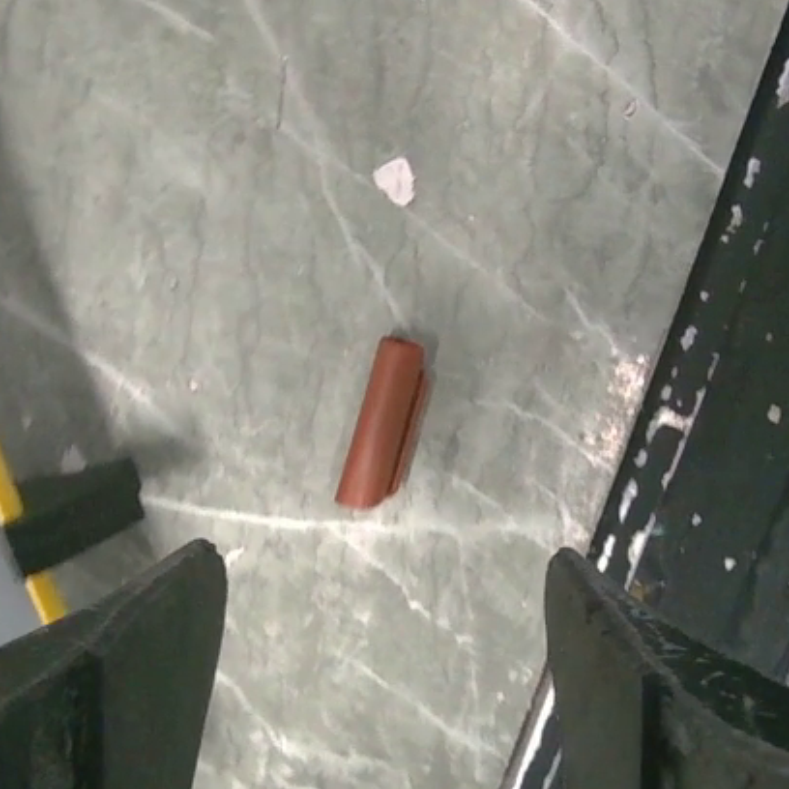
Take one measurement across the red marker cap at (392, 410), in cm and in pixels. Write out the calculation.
True span ≈ 4.1 cm
Edges: (364, 509), (412, 341)
Apparent span = √((412 - 364)² + (509 - 341)²) = 175 px
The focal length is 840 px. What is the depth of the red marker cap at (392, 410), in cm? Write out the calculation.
Distance from the camera = focal length · true span / apparent span = 840 · 4.1 / 175 = 19.7 cm
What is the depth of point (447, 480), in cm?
21.2
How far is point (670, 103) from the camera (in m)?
0.184
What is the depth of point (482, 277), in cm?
19.6
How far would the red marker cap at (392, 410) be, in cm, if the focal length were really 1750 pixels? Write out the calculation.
Distance from the camera = focal length · true span / apparent span = 1750 · 4.1 / 175 = 41.0 cm
